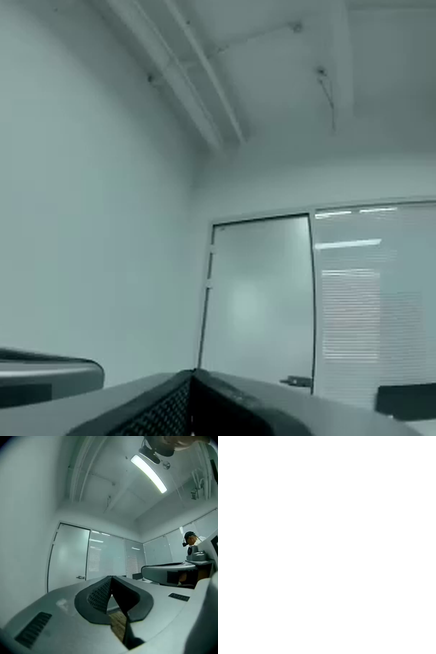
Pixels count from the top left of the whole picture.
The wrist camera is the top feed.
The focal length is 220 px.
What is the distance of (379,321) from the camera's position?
1238mm

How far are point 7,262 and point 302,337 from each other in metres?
1.844

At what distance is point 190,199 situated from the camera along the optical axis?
94.92 inches

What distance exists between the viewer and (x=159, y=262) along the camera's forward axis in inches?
67.98

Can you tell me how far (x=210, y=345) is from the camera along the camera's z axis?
1.565m

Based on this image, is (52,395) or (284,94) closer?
(52,395)

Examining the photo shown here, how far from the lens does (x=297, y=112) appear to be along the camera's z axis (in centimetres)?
243.4

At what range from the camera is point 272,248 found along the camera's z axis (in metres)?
1.832

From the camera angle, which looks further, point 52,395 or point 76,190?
point 76,190

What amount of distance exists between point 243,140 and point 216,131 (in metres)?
0.356

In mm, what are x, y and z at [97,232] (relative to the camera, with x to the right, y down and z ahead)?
(-749, 70, 1229)

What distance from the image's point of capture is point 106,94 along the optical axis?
1504mm

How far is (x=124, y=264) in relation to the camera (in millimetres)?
1385

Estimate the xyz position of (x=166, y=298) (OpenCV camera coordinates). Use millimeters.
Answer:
(-437, 679, 1712)

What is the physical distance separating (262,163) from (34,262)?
85.38 inches

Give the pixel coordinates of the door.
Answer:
(261, 301)

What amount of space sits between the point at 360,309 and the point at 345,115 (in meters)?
1.973

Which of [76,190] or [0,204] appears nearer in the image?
[0,204]
